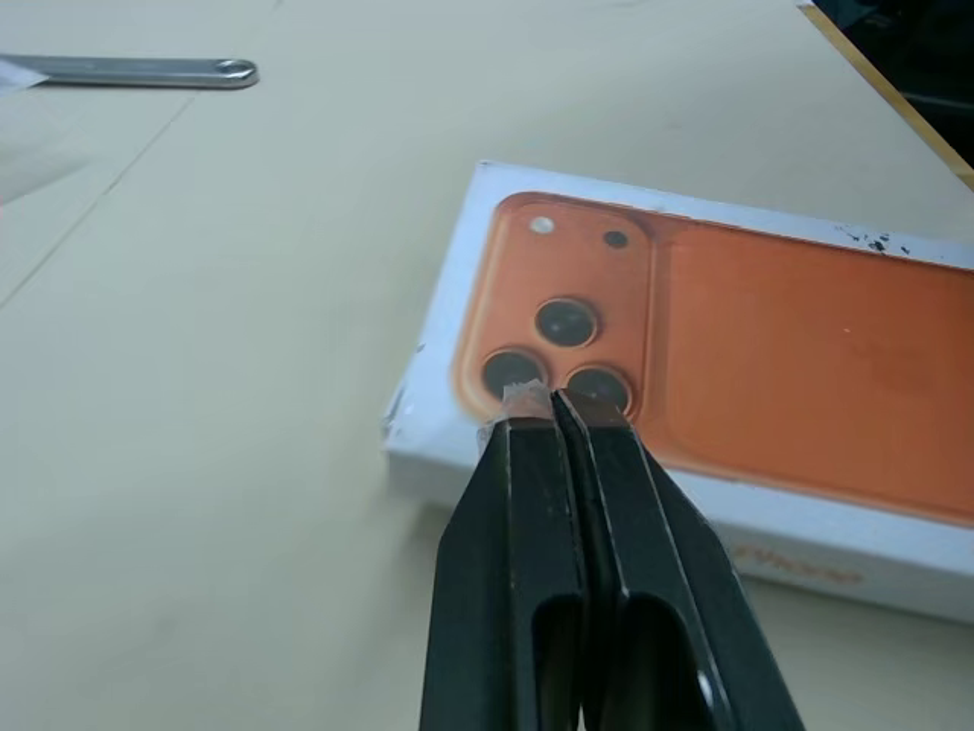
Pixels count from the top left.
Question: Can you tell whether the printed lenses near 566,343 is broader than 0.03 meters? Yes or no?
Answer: no

